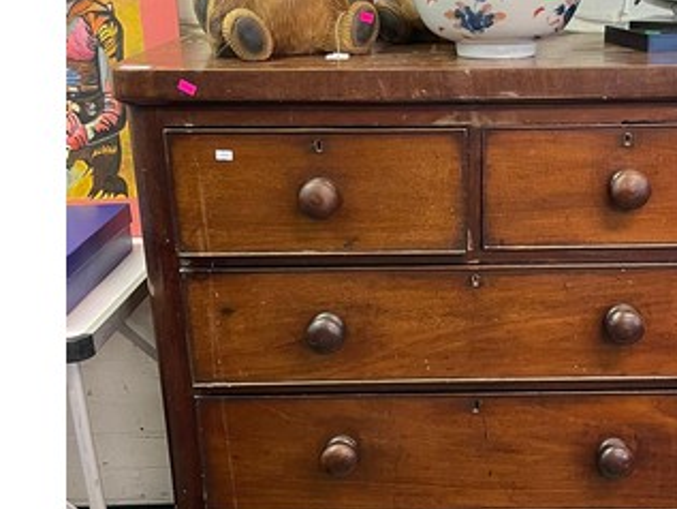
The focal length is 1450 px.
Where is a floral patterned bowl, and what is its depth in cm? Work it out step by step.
Location: (496, 9)
Opposite edges: (417, 9), (577, 5)
Apparent span = √((577 − 417)² + (9 − 5)²) = 160 px
Actual span ≈ 22.7 cm
Depth = focal length × actual span ÷ apparent span = 1450 × 22.7 ÷ 160 = 205.7 cm
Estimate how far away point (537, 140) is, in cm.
204.1
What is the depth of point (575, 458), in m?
2.21
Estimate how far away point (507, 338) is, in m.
2.14
